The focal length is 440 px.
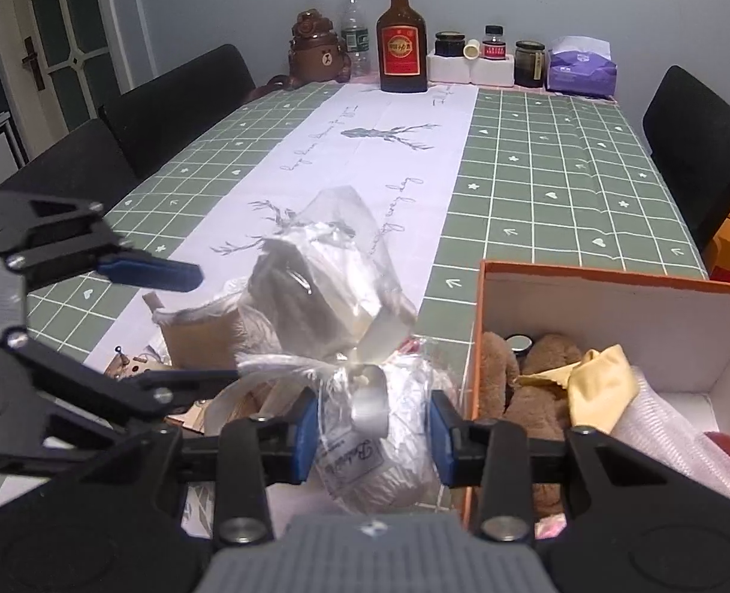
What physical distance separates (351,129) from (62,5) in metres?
1.429

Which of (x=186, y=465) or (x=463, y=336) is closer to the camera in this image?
(x=186, y=465)

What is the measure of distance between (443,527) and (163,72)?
1.423 metres

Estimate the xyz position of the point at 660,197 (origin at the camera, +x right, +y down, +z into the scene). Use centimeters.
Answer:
(39.4, -13.1, 49.4)

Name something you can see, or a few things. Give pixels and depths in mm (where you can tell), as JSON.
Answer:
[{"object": "bear mug", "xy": [316, 53], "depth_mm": 903}, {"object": "brown teddy", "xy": [536, 365]}, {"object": "brown bottle", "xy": [401, 47], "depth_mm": 779}, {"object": "purple tissue pack", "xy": [583, 67], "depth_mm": 763}, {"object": "yellow cloth", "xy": [603, 382], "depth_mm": 198}, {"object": "orange box", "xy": [621, 280], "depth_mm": 235}]

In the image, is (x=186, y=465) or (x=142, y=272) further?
(x=142, y=272)

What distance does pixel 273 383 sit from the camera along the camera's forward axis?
0.441 feet

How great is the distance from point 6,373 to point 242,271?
0.337 metres

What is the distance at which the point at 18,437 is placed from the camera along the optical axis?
0.359 ft

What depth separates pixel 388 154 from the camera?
24.55 inches

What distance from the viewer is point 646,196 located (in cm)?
49.7

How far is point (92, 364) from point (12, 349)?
0.280m

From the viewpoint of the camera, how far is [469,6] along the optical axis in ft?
2.695

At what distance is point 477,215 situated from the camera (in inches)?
19.37

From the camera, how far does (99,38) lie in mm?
1193

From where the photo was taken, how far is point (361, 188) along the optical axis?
1.824 feet

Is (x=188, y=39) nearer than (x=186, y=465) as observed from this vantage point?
No

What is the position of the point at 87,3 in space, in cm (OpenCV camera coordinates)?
(-98.7, -102.8, 110.0)
